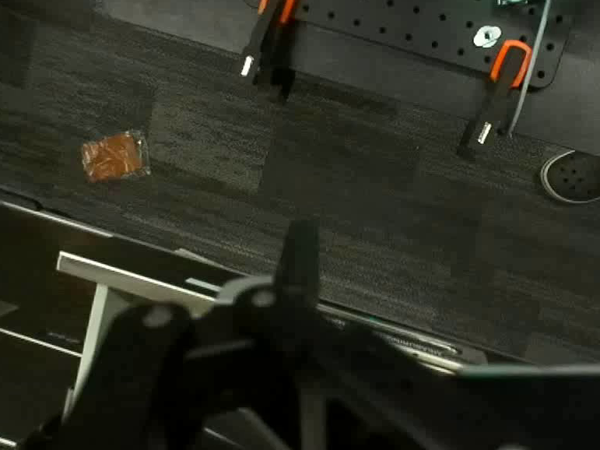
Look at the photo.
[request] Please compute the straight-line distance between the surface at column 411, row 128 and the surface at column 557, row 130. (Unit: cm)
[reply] about 81.0 centimetres
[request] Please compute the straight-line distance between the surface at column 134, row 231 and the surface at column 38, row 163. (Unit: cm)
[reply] about 30.3 centimetres
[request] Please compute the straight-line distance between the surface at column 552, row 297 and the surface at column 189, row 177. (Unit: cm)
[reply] about 92.6 centimetres
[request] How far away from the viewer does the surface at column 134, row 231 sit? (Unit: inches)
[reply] about 59.3 inches
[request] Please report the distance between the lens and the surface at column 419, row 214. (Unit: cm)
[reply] about 133.9 centimetres
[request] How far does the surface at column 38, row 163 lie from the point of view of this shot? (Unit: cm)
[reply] about 154.7 centimetres
